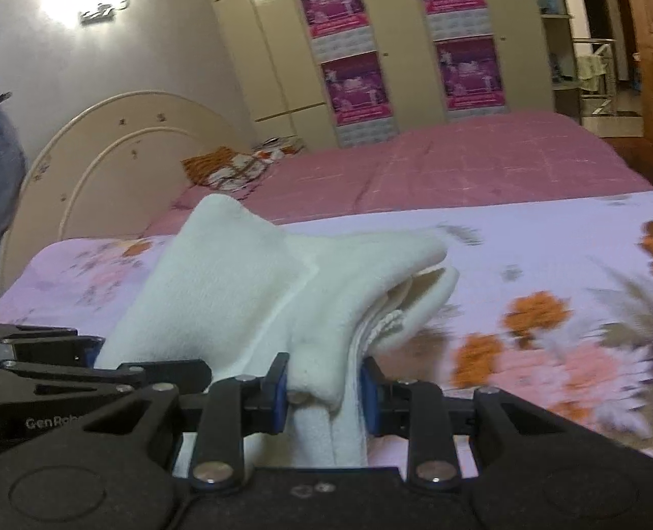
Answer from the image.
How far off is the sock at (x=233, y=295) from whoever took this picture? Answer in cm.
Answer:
17.6
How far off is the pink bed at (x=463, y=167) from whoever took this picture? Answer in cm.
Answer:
121.4
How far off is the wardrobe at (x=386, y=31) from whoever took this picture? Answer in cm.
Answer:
202.1
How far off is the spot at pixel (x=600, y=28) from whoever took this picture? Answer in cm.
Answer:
331.7
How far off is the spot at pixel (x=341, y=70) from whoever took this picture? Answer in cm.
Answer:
222.6
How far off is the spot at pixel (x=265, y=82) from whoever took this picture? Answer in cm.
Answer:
236.1
